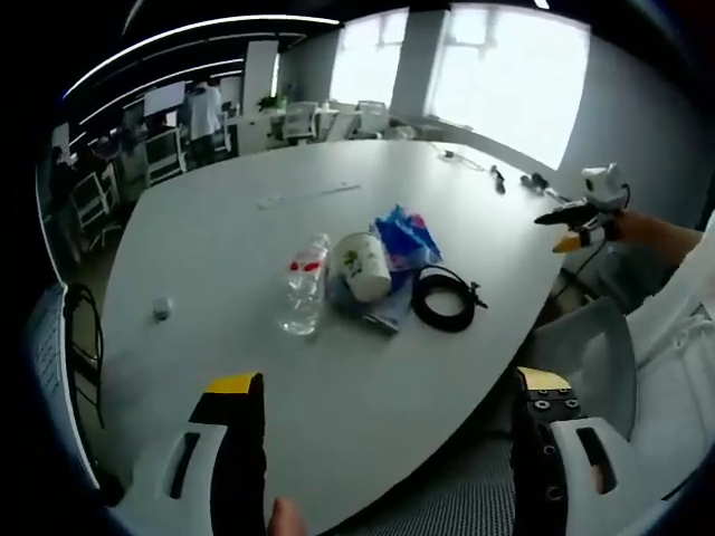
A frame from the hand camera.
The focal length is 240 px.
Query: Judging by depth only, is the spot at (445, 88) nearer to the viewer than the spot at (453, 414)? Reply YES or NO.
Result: NO
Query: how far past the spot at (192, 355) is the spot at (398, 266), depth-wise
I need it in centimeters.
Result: About 15.6cm
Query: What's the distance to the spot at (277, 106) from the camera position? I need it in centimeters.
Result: About 252.6cm
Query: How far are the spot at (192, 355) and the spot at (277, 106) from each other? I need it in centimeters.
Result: About 363.0cm
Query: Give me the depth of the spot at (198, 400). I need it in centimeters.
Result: About 18.7cm
